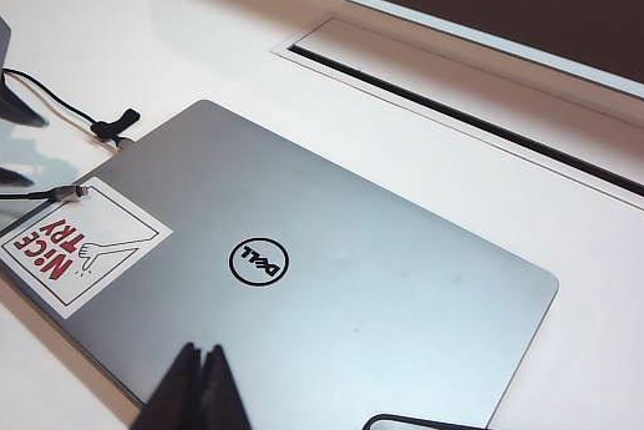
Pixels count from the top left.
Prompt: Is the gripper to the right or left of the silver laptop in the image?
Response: left

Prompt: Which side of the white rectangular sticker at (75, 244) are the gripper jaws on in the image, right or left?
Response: right

